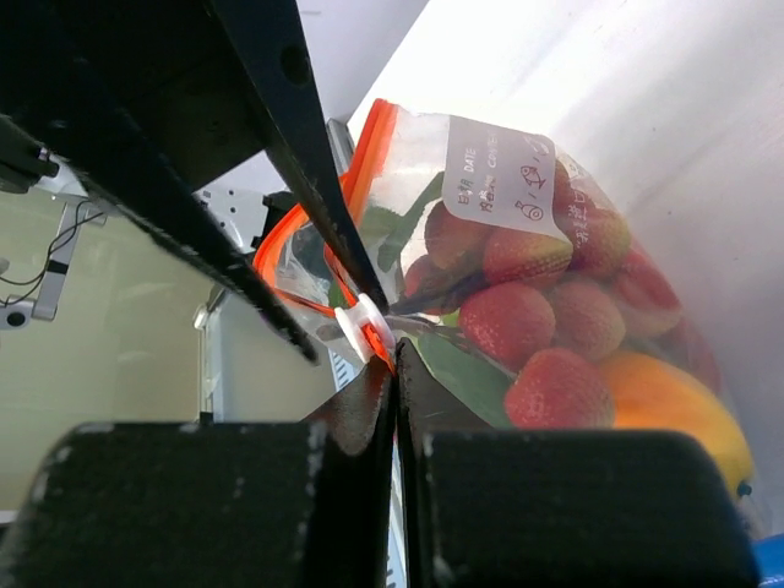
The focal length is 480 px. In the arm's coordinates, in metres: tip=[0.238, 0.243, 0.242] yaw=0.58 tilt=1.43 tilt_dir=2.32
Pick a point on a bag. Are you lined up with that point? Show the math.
Bag: pixel (527, 294)
Where the gripper would land if lowered vertically: (534, 394)
Offset right in the picture: about 0.003 m
Offset up in the picture: about 0.045 m
Picture right, in the arm's axes = (cos(yaw), sin(yaw)) = (cos(0.58), sin(0.58)) = (0.836, 0.548)
Picture up, in the arm's axes = (-sin(yaw), cos(yaw)) = (-0.548, 0.836)
Move = offset right * picture right + offset up * picture up = 0.003 * (0.836, 0.548) + 0.045 * (-0.548, 0.836) = (-0.022, 0.039) m
New position = tip + move = (0.238, 0.243) + (-0.022, 0.039) = (0.216, 0.282) m
Distance to move = sqrt((-0.022)^2 + 0.039^2) = 0.045 m
Lined up (within 0.02 m)? 0.045 >= 0.02, so no
